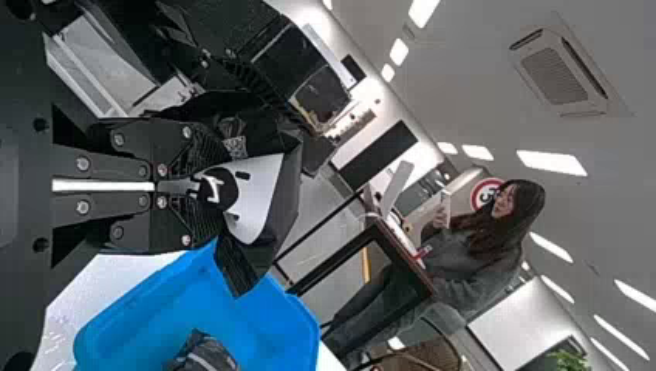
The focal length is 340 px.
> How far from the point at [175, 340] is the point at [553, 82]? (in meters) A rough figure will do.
approx. 3.40 meters
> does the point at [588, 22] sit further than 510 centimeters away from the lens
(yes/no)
no
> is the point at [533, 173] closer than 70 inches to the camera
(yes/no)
no
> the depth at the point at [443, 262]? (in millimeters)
approx. 1449 millimeters
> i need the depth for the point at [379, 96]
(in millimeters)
approx. 6880 millimeters
